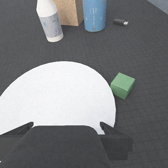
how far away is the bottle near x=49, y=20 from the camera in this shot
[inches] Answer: 12.3
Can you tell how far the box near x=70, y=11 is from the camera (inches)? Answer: 15.0
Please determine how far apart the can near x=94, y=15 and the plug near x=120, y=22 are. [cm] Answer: 9.5
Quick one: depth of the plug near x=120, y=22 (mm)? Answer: 373
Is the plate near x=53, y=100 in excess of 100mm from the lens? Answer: Yes.
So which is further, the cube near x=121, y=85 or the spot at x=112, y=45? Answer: spot at x=112, y=45
